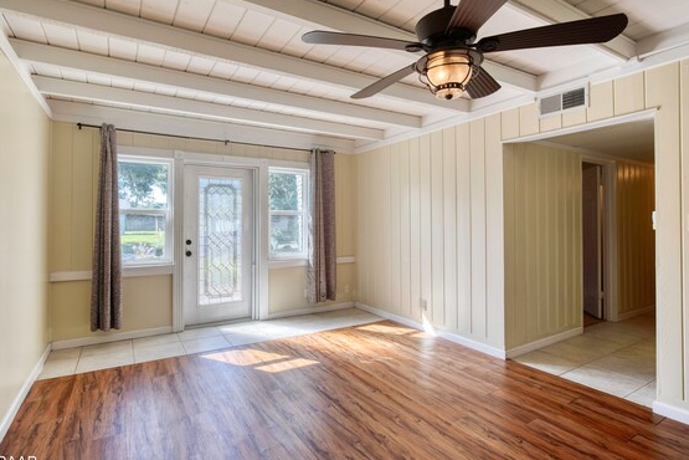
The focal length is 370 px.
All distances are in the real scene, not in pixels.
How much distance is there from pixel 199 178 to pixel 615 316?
5.56 metres

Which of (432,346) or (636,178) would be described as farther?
(636,178)

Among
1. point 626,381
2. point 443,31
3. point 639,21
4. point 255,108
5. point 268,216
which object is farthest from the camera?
point 268,216

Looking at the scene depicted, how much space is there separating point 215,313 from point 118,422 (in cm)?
224

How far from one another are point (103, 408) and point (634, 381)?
13.5ft

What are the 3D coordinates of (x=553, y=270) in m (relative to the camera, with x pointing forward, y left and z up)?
(4.01, -2.21, -0.43)

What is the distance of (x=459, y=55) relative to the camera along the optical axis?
155 cm

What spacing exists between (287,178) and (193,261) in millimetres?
1668

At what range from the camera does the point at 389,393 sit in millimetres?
2883

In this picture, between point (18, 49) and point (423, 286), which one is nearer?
point (18, 49)

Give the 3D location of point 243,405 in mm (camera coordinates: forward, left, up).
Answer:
(2664, 727, -1260)

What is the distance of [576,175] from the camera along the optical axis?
423 centimetres

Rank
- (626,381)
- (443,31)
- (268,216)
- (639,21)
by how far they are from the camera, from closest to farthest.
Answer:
(443,31), (639,21), (626,381), (268,216)

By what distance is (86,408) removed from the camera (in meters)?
2.58

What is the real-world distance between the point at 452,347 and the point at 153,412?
9.13ft

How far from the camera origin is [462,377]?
10.4 feet

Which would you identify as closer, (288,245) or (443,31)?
(443,31)

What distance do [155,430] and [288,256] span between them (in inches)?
117

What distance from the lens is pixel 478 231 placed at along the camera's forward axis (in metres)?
3.75

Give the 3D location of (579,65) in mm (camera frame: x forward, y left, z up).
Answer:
(2883, -1815, 1278)

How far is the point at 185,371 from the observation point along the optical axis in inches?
127

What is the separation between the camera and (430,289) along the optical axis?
171 inches

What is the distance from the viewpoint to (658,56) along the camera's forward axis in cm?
252
